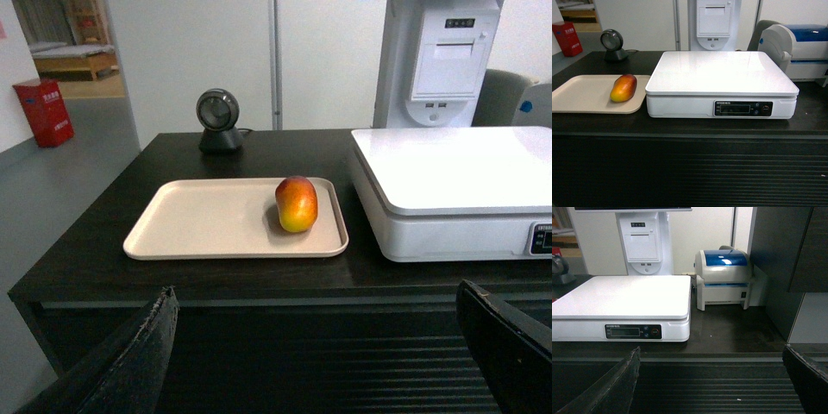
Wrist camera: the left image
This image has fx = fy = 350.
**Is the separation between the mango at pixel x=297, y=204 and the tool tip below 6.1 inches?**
no

